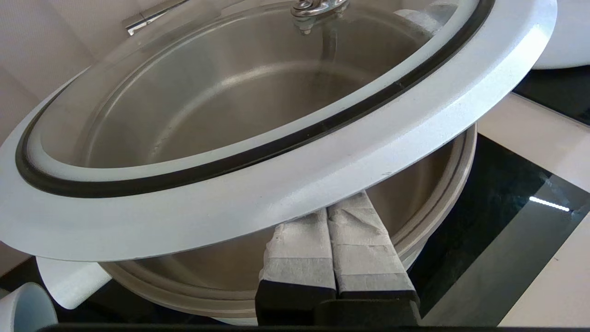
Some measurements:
When you look at this picture and think about how far things are from the camera, which would you say is nearer, the spot at (432, 287) or the spot at (35, 53)? Answer in a sentence.
Pretty sure it's the spot at (432, 287).
For this photo, is the spot at (503, 275) or the spot at (515, 103) closer to the camera? Tell me briefly.
The spot at (503, 275), by the look of it.
At what distance from the camera does the spot at (534, 200) appear? Answer in a sentence.
The spot at (534, 200) sits about 28.4 centimeters away.
How far back from the lens is the spot at (456, 291)? Answer in a sentence.
The spot at (456, 291) sits about 25.1 centimeters away.
Say the depth of the spot at (42, 58). Answer in a sentence.
It's 32.3 centimeters away.
The spot at (432, 287) to the spot at (42, 58), how far? Answer in a sentence.
It's about 45.6 centimeters.
